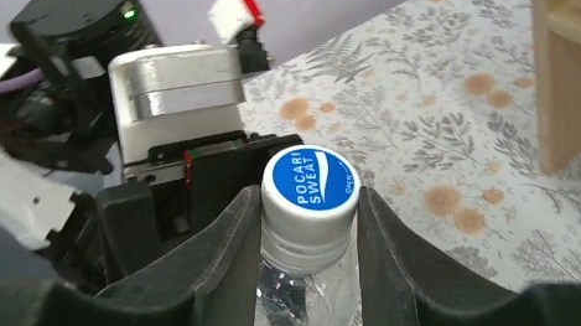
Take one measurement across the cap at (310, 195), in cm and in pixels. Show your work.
True size: about 3.8 cm
Edge pixels: (310, 146), (310, 272)
Apparent size = 272 - 146 = 126 px
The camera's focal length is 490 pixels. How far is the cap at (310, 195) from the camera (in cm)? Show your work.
Distance from the camera = focal length * true size / apparent size = 490 * 3.8 / 126 = 14.8 cm
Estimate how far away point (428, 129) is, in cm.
61.6
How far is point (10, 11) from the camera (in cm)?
66.2
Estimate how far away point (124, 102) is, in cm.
20.9
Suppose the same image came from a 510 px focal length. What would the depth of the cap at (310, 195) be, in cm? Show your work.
Distance from the camera = focal length * true size / apparent size = 510 * 3.8 / 126 = 15.4 cm
